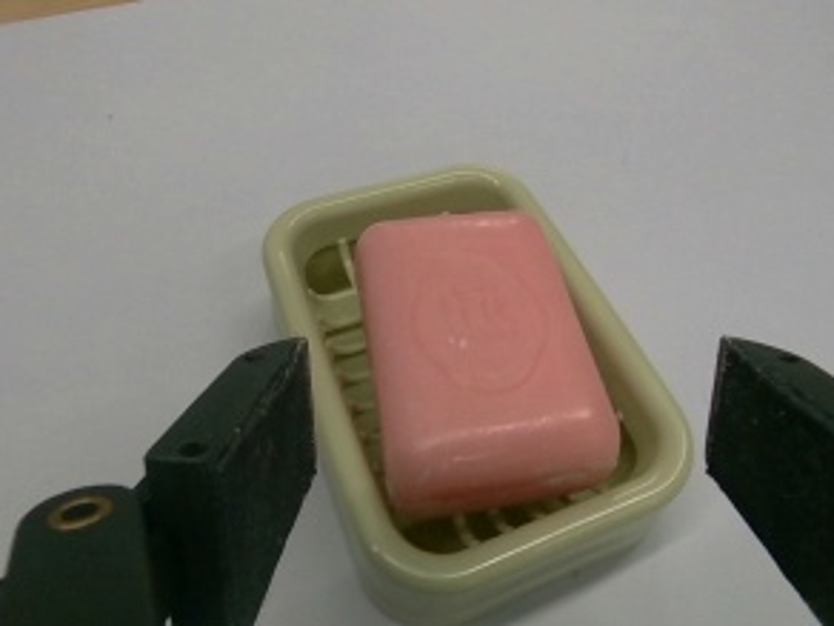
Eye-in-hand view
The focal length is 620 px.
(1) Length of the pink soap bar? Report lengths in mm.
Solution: Maybe 75 millimetres.
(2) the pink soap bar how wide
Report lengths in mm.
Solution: It measures about 50 millimetres.
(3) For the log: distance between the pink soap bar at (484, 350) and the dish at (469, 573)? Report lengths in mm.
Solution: Around 48 millimetres, point to point.
